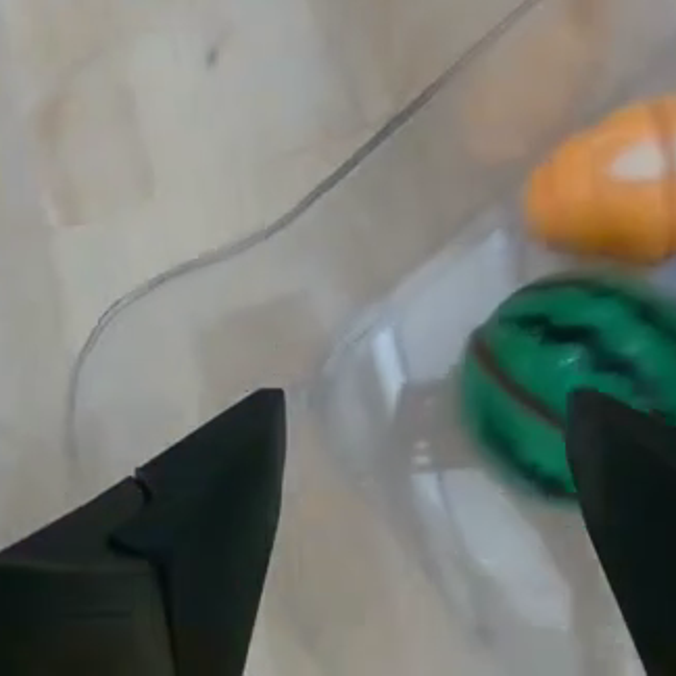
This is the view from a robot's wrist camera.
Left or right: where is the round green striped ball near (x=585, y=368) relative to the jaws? right
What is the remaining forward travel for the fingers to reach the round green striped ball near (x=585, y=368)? 57mm
